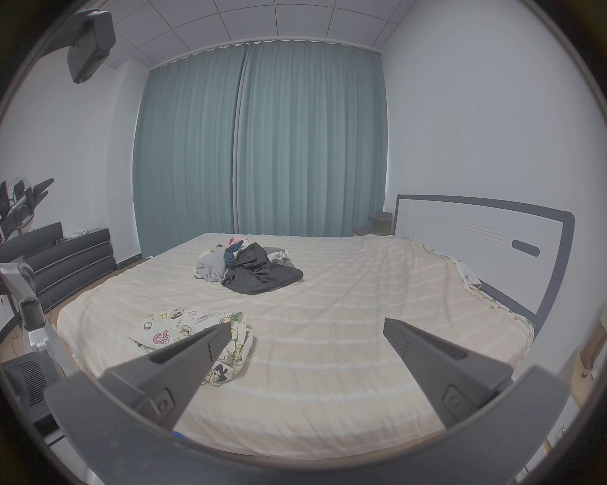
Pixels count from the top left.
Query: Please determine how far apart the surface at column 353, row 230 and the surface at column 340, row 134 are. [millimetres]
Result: Straight line: 1118 mm.
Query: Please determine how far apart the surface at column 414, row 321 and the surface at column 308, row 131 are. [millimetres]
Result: Straight line: 1877 mm.
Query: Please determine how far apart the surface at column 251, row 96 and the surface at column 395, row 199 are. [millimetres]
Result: Straight line: 1962 mm.
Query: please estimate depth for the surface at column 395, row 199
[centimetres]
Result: Looks like 155.7 cm.
